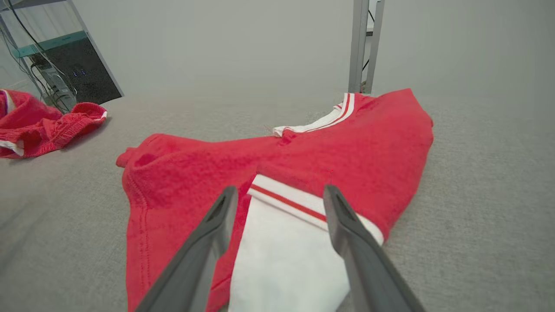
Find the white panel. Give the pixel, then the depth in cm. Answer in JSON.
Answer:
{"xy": [282, 255], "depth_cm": 13.2}

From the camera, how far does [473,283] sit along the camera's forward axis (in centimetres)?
12.0

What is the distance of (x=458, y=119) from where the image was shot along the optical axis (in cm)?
25.5

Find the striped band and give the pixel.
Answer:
(299, 201)

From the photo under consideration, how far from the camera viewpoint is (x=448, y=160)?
7.78 inches

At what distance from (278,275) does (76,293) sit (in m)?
0.157

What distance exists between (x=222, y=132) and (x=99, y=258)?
0.595ft

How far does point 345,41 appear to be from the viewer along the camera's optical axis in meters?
0.534

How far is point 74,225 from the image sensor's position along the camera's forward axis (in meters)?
0.204

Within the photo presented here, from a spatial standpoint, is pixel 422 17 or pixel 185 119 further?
pixel 422 17

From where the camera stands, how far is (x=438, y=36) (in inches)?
18.20

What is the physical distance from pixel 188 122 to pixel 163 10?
0.518 m

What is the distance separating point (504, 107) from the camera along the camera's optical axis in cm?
27.8

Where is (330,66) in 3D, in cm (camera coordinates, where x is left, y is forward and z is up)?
(-15.0, 58.0, 24.0)

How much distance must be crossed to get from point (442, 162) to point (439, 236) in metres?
0.084

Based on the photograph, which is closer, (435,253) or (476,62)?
(435,253)

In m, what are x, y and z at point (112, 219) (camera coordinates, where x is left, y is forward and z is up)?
(0.155, 0.199, -0.062)

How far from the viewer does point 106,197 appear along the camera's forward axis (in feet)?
0.743

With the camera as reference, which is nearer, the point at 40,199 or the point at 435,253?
the point at 435,253
